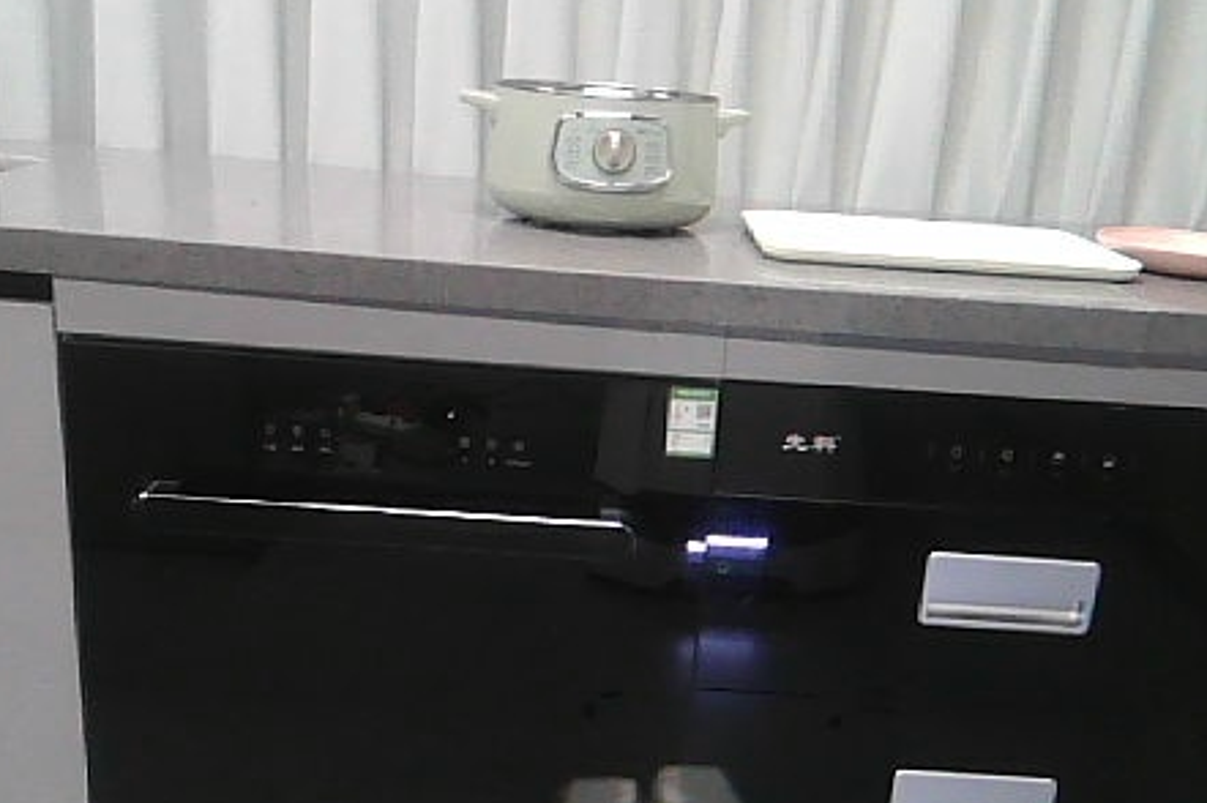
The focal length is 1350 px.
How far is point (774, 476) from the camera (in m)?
1.242
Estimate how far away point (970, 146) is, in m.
1.761
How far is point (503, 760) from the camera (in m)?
1.337
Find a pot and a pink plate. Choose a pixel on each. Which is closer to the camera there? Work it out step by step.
Pot: at (585, 157), depth ≈ 131.0 cm
Pink plate: at (1178, 247), depth ≈ 146.1 cm
Compare the depths: 131.0 < 146.1
Closer to the camera: pot
